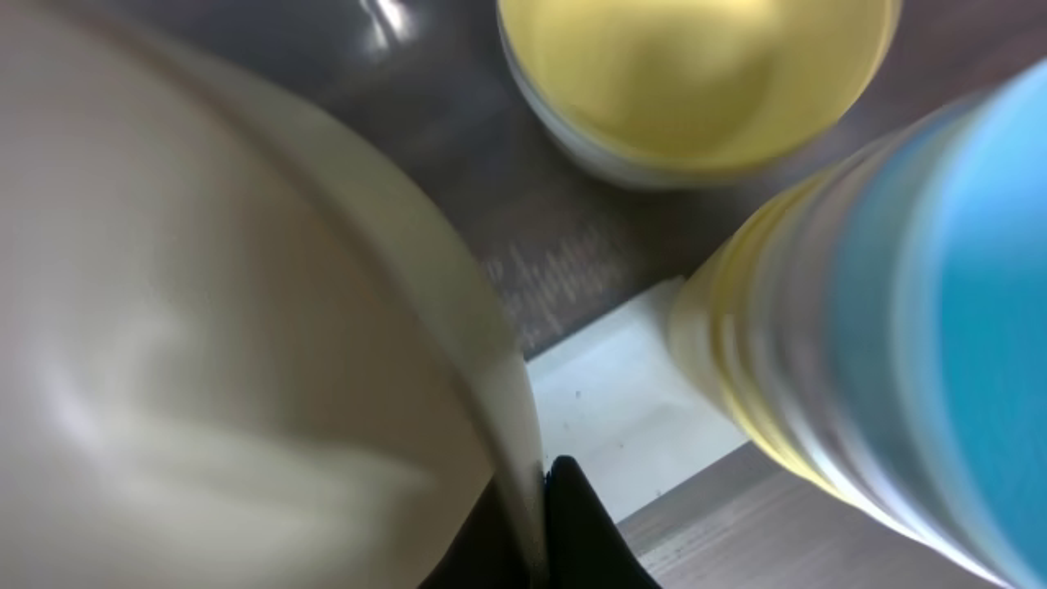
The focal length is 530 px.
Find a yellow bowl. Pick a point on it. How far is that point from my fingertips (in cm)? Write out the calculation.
Where the fingertips would meet: pixel (520, 483), depth: about 9.5 cm
Yellow bowl: pixel (699, 84), depth: about 21.0 cm
Ahead = object depth - fingertip depth = 21.0 - 9.5 = 11.5 cm
Right of the fingertips: about 7.0 cm
Down from the fingertips: about -11.8 cm
Distance = sqrt(ahead^2 + right^2 + down^2) = sqrt(11.5^2 + 7.0^2 + (-11.8)^2) = 17.9 cm
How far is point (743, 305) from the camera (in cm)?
11.8
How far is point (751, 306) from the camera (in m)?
0.11
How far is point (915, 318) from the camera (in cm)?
6.7
